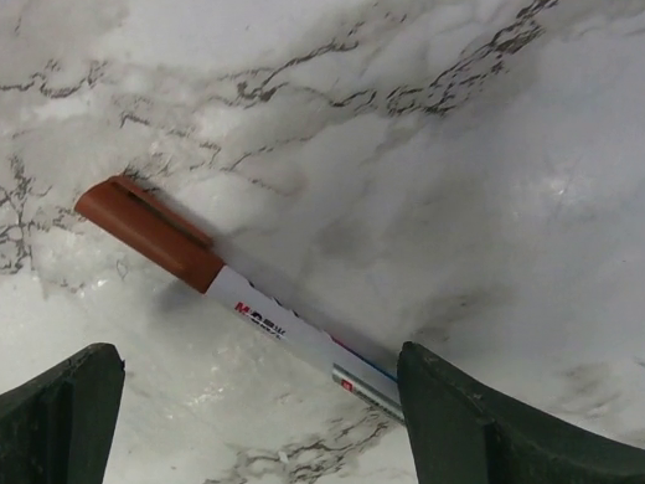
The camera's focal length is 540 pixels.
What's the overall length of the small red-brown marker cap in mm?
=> A ruler laid along the small red-brown marker cap would read about 41 millimeters.
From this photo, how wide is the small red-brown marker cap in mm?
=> The true width of the small red-brown marker cap is 14 millimeters.
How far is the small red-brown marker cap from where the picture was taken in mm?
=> The small red-brown marker cap sits 147 millimeters from the camera.
